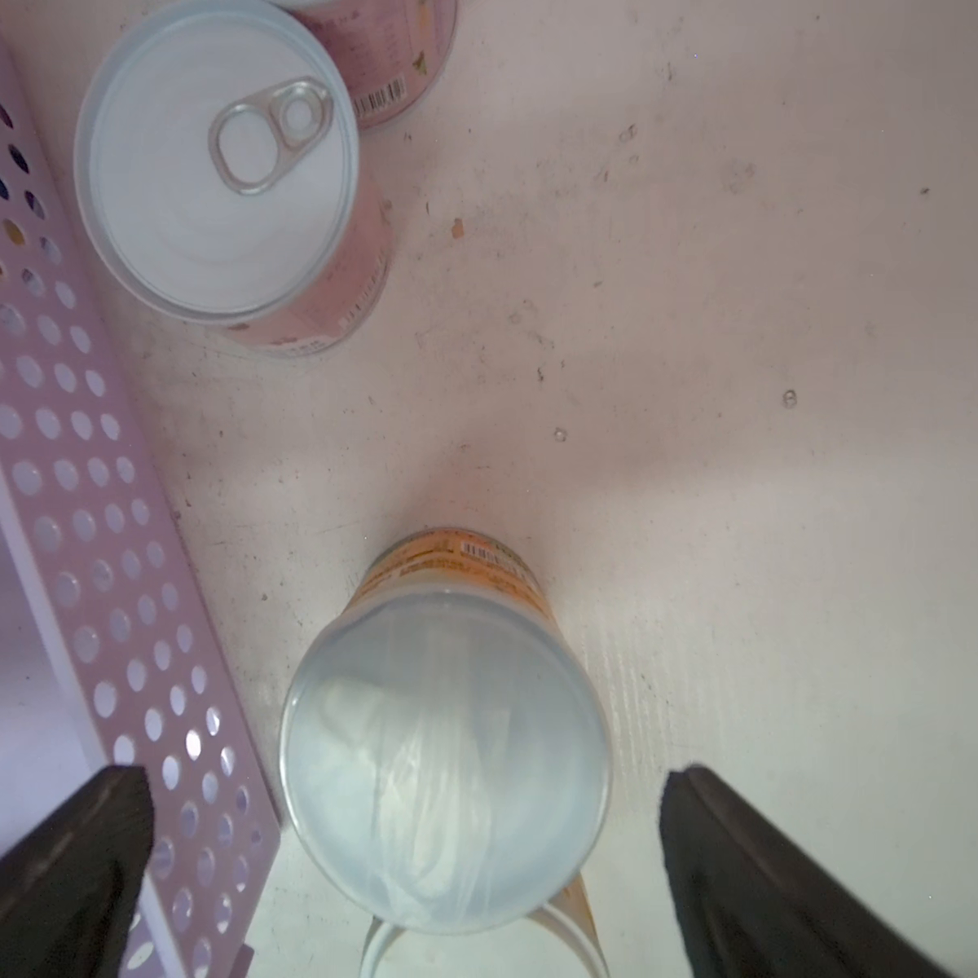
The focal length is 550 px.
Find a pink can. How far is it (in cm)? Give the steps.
Location: (232, 209)
Edge pixels: (87, 227), (358, 143)
Size in the image = sqrt((358 - 87)**2 + (227 - 143)**2) = 284 px
Actual size ~ 7.7 cm
Distance from the camera = focal length * actual size / size in the image = 550 * 7.7 / 284 = 14.9 cm
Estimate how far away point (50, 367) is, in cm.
17.2
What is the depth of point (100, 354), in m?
0.202
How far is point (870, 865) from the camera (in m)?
0.202
